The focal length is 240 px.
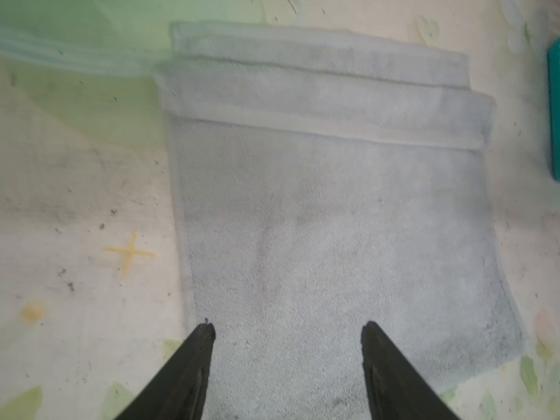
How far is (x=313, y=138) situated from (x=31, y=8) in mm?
223

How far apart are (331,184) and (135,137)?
0.543ft

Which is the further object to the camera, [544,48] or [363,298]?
[544,48]

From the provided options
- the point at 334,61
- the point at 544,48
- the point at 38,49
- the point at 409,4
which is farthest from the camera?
the point at 544,48

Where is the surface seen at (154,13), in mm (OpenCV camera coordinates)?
(-100, -147, 193)

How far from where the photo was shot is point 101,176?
0.593 feet

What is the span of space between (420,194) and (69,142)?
12.30 inches

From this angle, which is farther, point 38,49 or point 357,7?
point 357,7

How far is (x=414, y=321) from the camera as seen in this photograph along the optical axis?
0.826 ft

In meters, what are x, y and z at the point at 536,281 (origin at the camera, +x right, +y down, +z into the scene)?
(0.331, 0.086, 0.309)

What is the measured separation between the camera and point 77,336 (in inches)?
6.90

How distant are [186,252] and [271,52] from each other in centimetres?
17.8

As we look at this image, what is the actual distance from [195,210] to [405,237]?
0.675ft

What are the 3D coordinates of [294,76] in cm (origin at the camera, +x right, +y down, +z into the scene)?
(1.4, -11.7, 22.3)

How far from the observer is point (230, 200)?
0.204m

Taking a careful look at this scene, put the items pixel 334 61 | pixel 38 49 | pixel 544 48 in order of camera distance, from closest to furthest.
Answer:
pixel 38 49, pixel 334 61, pixel 544 48

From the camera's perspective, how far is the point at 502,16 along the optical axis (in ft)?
1.023

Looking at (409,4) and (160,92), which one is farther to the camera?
(409,4)

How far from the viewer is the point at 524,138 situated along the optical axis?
1.029 ft

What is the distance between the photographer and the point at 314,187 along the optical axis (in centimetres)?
22.5

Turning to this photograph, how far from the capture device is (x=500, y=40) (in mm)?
308

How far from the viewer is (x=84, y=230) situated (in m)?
0.177

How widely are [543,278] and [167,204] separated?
18.02 inches
